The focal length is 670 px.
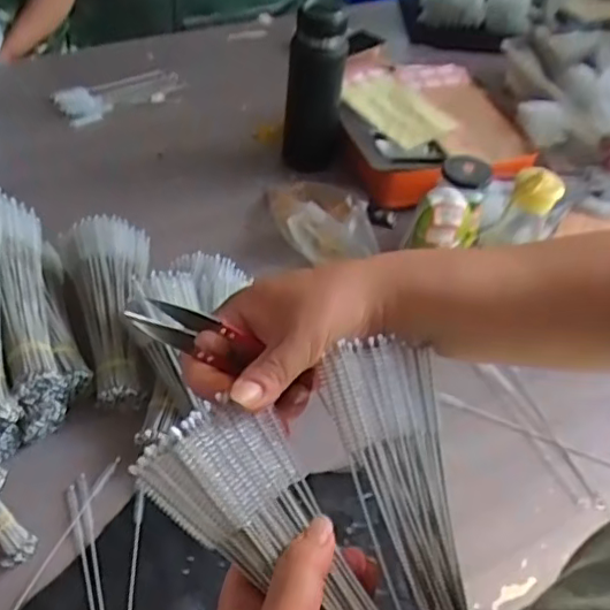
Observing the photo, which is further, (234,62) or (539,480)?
(234,62)

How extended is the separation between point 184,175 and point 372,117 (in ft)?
0.982

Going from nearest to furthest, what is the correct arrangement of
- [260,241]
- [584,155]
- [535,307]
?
[535,307] < [260,241] < [584,155]

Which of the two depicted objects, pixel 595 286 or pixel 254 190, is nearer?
pixel 595 286

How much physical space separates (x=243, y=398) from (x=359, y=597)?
0.365 feet

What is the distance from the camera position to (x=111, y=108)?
41.93 inches

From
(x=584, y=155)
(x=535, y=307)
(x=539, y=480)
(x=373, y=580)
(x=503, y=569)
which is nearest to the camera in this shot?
(x=373, y=580)

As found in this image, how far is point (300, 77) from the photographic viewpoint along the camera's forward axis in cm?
91.6

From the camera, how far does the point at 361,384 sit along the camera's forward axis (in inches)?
14.05

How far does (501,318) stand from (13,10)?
1269 millimetres

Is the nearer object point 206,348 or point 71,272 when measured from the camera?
point 206,348

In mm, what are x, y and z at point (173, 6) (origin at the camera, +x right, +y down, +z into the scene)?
(-447, -1011, 2279)

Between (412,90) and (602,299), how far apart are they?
0.863 m

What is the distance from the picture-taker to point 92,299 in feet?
2.432

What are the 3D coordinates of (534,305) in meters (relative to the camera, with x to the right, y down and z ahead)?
(0.126, 0.000, 0.373)

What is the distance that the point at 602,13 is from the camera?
171.8 centimetres

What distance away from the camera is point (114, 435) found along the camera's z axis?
2.291 feet

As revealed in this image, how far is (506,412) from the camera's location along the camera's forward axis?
766mm

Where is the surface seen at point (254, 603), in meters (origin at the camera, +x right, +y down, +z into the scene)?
(-0.024, 0.144, 0.320)

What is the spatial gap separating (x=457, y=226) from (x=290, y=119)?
347 mm

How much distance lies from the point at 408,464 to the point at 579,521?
0.420 meters

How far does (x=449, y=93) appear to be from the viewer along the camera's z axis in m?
1.214

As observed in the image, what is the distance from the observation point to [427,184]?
987 millimetres
